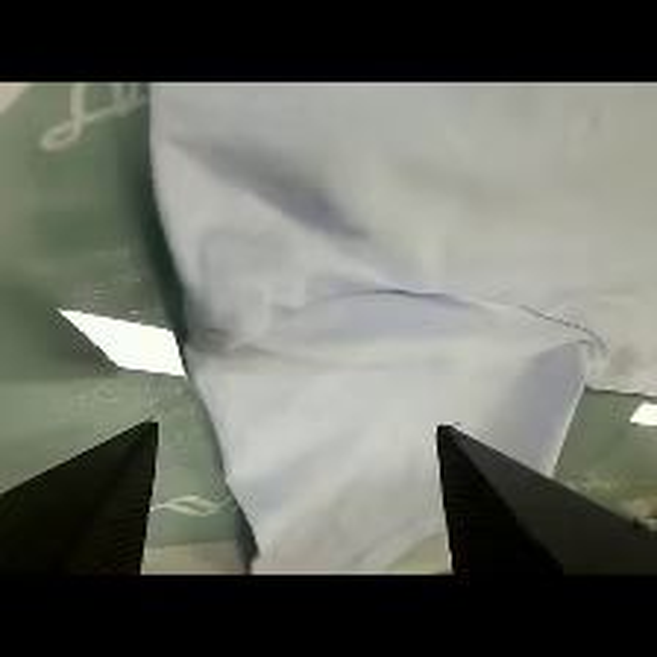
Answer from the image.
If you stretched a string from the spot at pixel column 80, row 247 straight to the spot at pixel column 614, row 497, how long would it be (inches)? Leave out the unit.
17.9
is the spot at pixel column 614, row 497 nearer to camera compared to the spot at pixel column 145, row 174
no
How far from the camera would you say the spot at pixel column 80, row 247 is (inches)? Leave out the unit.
6.3
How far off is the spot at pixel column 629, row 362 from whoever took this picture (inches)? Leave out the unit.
14.3
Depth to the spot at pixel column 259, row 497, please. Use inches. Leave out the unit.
10.1
